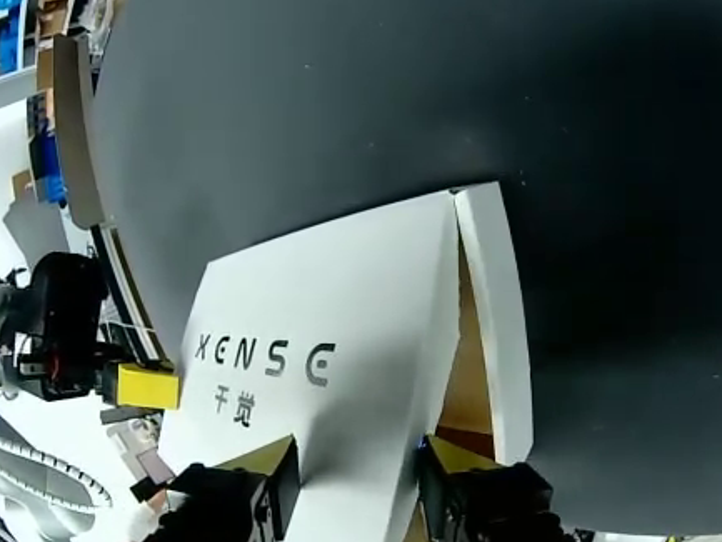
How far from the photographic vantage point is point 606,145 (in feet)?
0.335

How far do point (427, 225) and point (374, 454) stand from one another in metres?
0.080

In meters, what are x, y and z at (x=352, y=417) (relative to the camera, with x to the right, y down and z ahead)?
(-0.003, 0.050, 0.113)

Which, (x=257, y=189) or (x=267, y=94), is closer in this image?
(x=267, y=94)

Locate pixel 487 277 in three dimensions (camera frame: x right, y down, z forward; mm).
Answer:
(44, 2, 117)

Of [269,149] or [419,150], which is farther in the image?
[269,149]

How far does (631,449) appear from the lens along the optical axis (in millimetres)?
118

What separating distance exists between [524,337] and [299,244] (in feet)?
0.372

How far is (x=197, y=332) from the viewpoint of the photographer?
22.5cm

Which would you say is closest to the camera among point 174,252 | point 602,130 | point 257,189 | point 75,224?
point 602,130

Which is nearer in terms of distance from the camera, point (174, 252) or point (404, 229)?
point (404, 229)

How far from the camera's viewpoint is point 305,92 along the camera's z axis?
185 mm

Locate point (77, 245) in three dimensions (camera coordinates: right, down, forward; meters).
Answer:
(-1.962, -0.253, 1.861)

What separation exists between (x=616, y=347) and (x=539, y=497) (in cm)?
9.1

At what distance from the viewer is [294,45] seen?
0.179 m

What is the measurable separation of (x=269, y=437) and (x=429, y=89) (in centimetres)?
17.0

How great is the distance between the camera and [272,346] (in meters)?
0.157

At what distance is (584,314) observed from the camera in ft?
0.413

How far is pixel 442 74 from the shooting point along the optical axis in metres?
0.135

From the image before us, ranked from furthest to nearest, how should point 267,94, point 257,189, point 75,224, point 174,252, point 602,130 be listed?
point 75,224
point 174,252
point 257,189
point 267,94
point 602,130

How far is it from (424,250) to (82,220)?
178.3 centimetres

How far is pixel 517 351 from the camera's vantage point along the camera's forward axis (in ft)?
0.426

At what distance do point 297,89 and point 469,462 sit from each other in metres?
0.205
